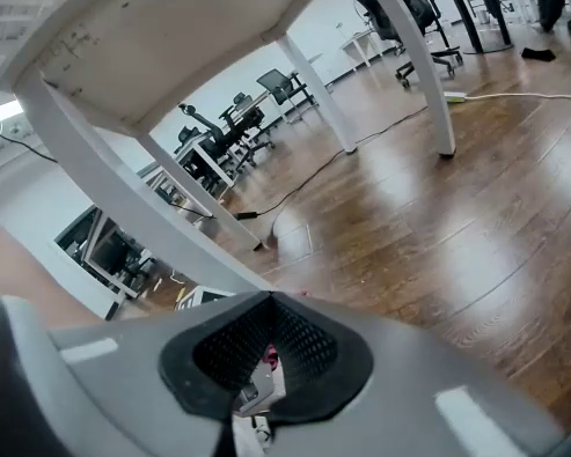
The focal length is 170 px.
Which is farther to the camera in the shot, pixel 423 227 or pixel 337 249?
pixel 337 249

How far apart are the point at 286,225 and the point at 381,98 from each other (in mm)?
1354

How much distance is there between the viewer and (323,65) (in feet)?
9.970

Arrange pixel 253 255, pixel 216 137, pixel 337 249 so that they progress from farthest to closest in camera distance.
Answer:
pixel 216 137 > pixel 253 255 > pixel 337 249

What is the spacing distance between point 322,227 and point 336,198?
0.154m

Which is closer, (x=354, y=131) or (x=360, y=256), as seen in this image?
(x=360, y=256)

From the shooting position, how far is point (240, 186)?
180.6cm

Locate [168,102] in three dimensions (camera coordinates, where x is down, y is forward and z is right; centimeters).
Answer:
(-45.3, 45.8, -42.6)

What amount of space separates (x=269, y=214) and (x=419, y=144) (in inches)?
32.63

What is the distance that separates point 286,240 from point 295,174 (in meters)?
0.568

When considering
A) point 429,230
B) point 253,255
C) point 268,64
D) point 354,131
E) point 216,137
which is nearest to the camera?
point 429,230

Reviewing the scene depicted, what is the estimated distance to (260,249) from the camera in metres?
0.839

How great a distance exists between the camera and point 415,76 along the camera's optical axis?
1007 mm

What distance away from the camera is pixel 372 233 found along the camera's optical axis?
52.6cm

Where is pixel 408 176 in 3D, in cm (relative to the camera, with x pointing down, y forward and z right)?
(-17.9, 55.0, 45.0)

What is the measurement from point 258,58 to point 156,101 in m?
4.192

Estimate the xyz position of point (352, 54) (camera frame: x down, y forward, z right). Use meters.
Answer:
(-4.081, 2.869, 1.706)

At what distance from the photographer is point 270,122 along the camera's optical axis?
140.56 inches

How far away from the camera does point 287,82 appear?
2219 mm

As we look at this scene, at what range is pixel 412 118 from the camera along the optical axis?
0.716m

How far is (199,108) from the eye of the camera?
132.43 inches

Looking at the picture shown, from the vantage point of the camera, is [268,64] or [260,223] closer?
[260,223]

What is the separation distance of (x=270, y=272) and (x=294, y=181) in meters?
0.633
